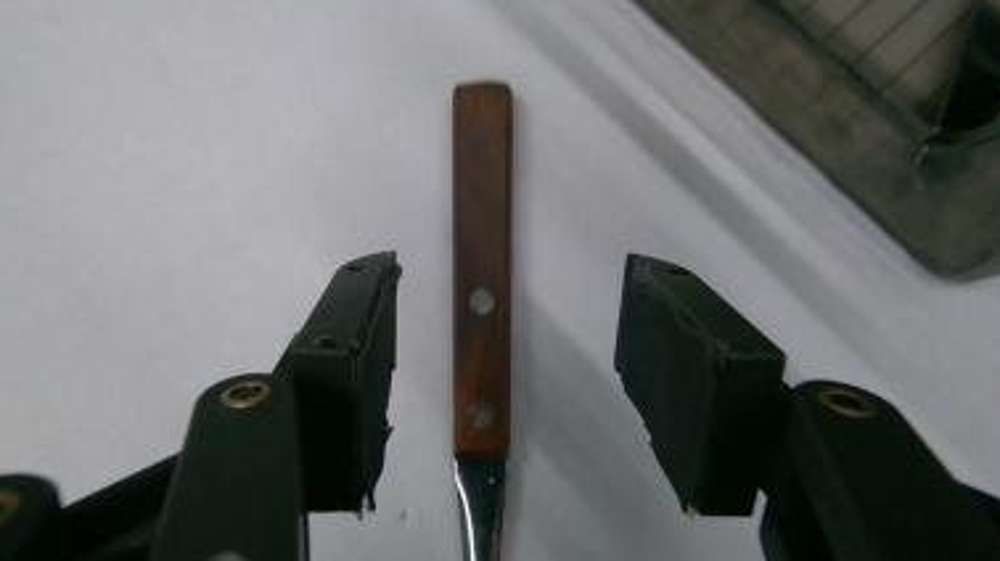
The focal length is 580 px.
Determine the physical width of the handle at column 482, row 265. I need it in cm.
It measures about 1.4 cm.
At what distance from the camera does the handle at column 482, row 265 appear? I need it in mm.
Close to 145 mm.
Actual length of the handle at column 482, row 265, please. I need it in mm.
It measures roughly 95 mm.
